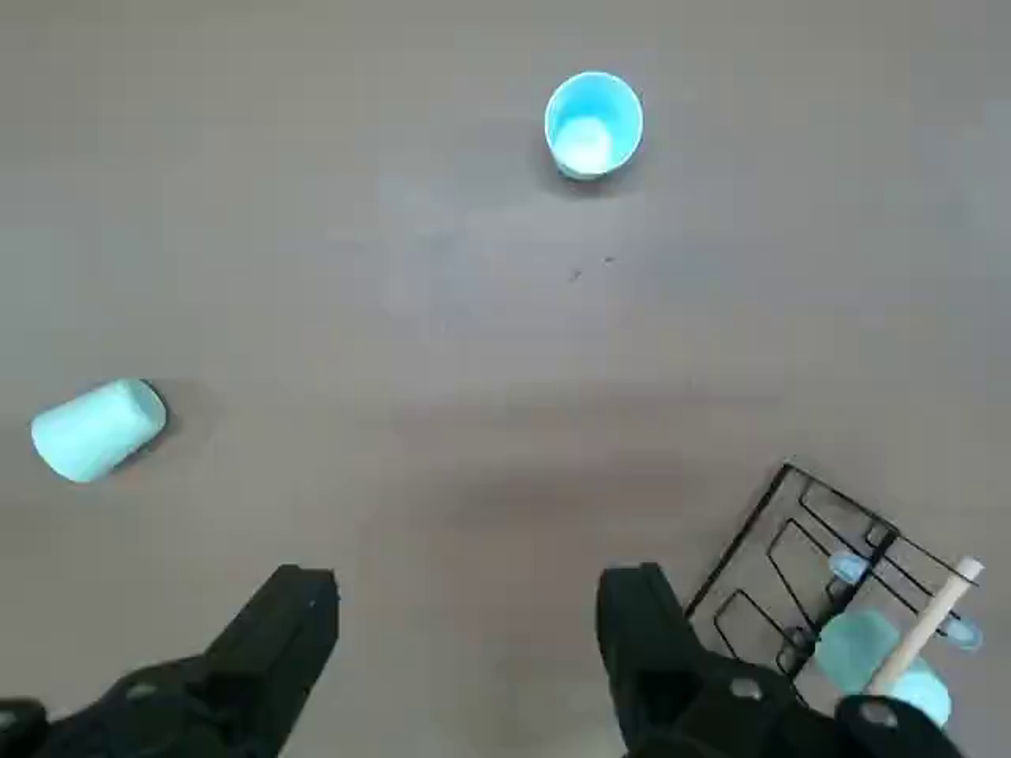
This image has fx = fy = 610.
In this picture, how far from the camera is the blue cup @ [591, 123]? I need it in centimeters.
From the lens, the blue cup @ [591, 123] is about 53.5 cm away.
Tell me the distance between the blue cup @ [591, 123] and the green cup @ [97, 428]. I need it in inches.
distance from the blue cup @ [591, 123] to the green cup @ [97, 428] is roughly 20.1 in
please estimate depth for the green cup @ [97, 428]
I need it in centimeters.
Measured from the camera, the green cup @ [97, 428] is 53.4 cm away.
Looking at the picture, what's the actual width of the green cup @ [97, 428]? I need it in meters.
Edge to edge, the green cup @ [97, 428] spans 0.071 m.
